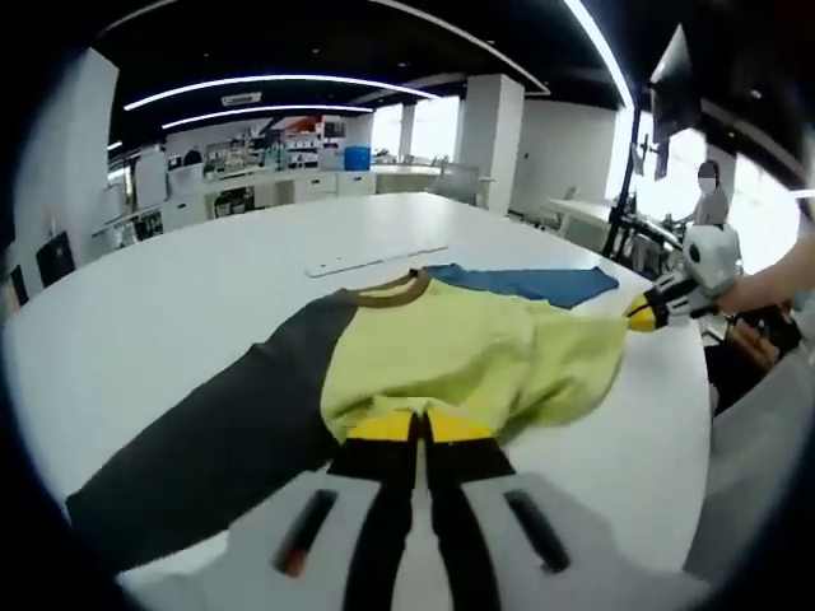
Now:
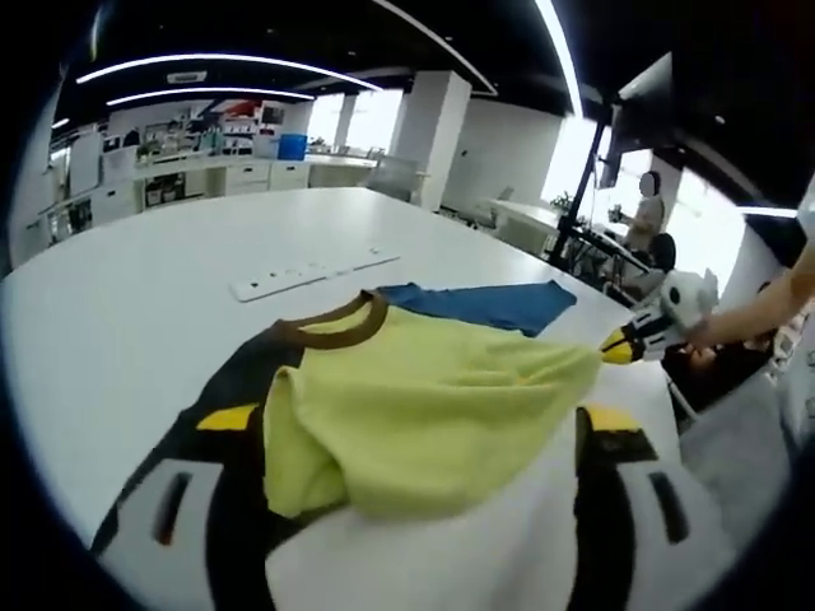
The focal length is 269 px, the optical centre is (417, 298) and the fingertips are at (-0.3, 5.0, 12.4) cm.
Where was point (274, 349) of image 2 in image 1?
[334, 307]
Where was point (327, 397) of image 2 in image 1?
[372, 344]
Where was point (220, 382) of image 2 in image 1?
[288, 328]
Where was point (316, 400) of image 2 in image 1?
[362, 345]
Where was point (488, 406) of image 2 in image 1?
[510, 360]
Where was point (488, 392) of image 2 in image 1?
[511, 348]
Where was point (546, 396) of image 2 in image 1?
[568, 355]
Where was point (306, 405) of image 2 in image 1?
[353, 348]
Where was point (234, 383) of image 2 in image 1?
[300, 329]
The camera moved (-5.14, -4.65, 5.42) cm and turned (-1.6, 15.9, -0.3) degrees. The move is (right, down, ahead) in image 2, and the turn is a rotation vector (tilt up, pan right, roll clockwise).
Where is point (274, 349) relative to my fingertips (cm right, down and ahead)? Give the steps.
In image 1: (334, 307)
Lens distortion: too large to triangulate
Estimated depth ≈ 21.5 cm
Right of the camera ≈ -13.0 cm
Down from the camera ≈ 4.6 cm
Offset = (right, down, depth) - fingertips = (-13.0, 4.6, 21.5) - (-0.3, 5.0, 12.4) = (-12.7, -0.4, 9.1) cm
Between the fingers? no
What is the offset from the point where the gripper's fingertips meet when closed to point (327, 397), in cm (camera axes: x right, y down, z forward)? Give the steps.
In image 1: (372, 344)
Lens distortion: too large to triangulate
Estimated depth ≈ 18.0 cm
Right of the camera ≈ -6.6 cm
Down from the camera ≈ 7.3 cm
Offset = (right, down, depth) - fingertips = (-6.6, 7.3, 18.0) - (-0.3, 5.0, 12.4) = (-6.3, 2.3, 5.6) cm
Between the fingers? no
